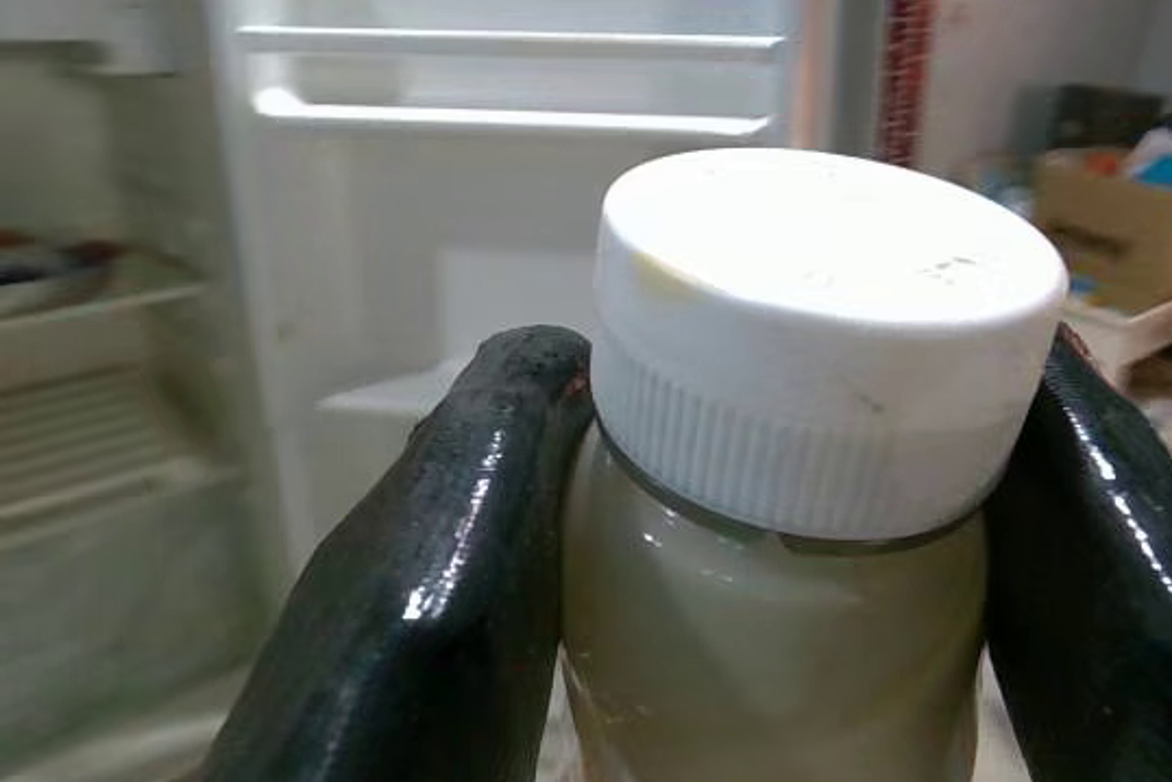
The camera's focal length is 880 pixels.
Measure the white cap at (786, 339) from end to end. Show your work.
True size ~ 3.4 cm
Endpoints: (597, 305), (1036, 384)
Size in the image = sqrt((1036 - 597)**2 + (384 - 305)**2) = 446 px
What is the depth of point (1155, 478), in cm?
6.4
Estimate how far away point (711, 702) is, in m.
0.069
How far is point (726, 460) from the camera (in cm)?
6.2
